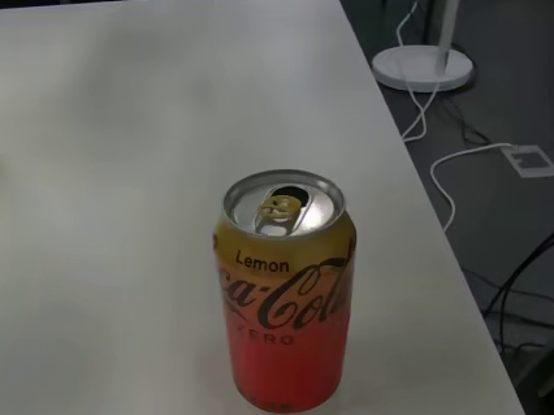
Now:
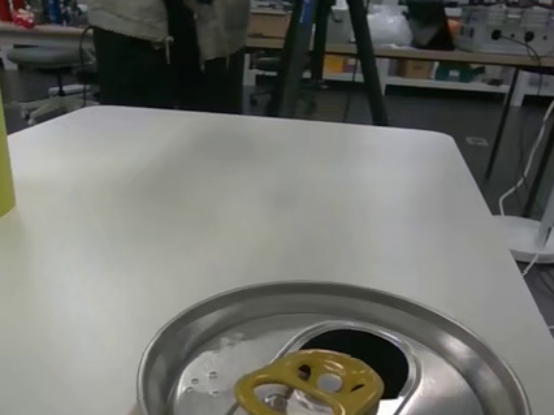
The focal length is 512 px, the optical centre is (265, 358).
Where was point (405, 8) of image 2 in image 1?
out of view
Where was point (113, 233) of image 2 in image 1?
[81, 145]
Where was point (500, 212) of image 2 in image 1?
[398, 43]
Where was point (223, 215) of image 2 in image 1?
[161, 112]
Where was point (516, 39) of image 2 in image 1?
out of view
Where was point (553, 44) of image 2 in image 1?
out of view
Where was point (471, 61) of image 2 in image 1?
out of view
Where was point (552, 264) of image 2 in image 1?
[453, 90]
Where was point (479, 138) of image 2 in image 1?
out of view
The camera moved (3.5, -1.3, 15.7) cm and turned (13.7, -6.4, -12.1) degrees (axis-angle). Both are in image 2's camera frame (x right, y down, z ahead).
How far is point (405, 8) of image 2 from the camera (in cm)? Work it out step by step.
In image 1: out of view, so can't triangulate
Estimated depth: about 226.5 cm
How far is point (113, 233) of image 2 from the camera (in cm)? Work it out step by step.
In image 1: (81, 145)
Lens distortion: small
With the camera's turn undone = (81, 145) rotated by (-13.7, 6.4, 12.1) degrees = (185, 257)
Shift in x = 185 - 113 = 72 px
Pixels from centre = 185 - 265 = -80 px
Depth = (focal length * move right - pixels from centre * move ahead) / shift = (512 * 3.5 - (-80) * 15.7) / 72 = (1792 - (-1256)) / 72 = 3048 / 72 = 42.3 cm
